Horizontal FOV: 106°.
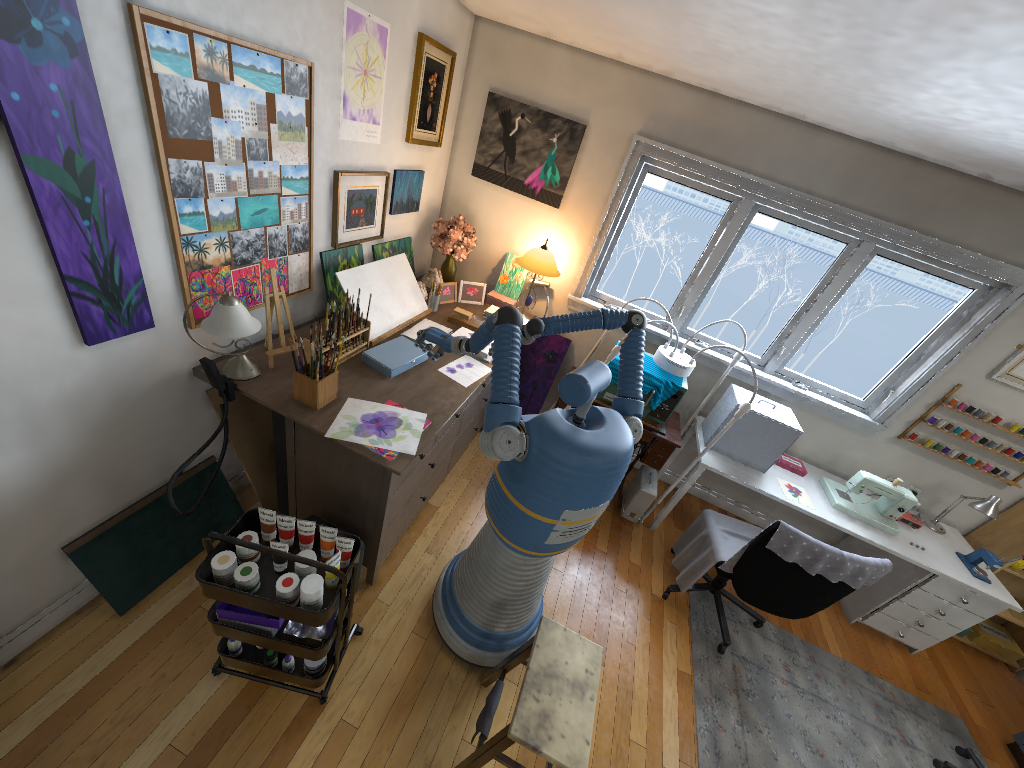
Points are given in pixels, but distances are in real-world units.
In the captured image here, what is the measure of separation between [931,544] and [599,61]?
12.413ft

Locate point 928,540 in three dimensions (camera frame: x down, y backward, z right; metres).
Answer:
(1.055, -2.601, 2.808)

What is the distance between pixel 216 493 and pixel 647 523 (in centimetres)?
283.3

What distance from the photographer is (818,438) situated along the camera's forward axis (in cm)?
288.6

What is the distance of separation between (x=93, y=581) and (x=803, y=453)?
420.7 centimetres

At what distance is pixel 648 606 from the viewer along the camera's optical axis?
2.44 metres

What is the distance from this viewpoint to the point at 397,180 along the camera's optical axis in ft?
7.83

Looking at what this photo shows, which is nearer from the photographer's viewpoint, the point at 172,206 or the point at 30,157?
the point at 30,157

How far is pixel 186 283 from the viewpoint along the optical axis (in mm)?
1480

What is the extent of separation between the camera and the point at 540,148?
8.599 feet

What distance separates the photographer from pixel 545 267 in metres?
2.67

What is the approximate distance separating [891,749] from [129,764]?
143.20 inches

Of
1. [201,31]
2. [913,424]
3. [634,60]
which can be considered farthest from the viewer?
[913,424]

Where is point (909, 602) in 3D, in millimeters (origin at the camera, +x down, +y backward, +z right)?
(1439, -2540, 2618)

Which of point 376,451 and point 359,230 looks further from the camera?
point 359,230

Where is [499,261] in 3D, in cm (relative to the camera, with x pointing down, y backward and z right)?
(-98.3, -309.4, -10.0)

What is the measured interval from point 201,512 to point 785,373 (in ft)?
12.27

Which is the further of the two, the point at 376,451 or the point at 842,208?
the point at 842,208

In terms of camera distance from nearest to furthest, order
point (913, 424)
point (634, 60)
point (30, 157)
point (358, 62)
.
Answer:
1. point (30, 157)
2. point (358, 62)
3. point (634, 60)
4. point (913, 424)

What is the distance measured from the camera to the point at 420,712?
1.71m

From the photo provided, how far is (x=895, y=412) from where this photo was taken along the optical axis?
261.2 centimetres

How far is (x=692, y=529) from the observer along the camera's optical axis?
2.59 meters

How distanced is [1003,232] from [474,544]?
3.26 meters
